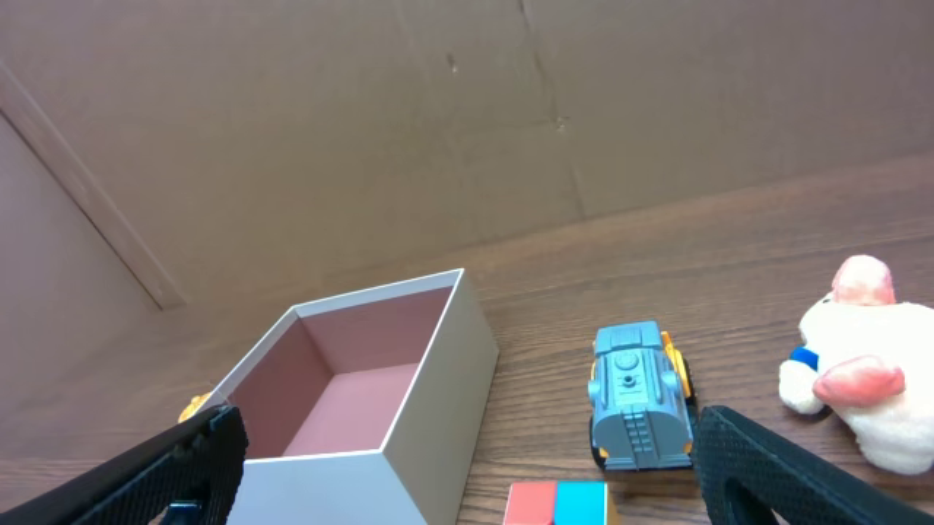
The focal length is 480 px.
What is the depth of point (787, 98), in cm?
48.2
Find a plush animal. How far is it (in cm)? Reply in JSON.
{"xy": [855, 363], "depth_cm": 22.1}
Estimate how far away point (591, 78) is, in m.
0.53
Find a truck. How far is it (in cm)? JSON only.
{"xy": [639, 397], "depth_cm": 24.3}
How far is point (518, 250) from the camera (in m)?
0.62
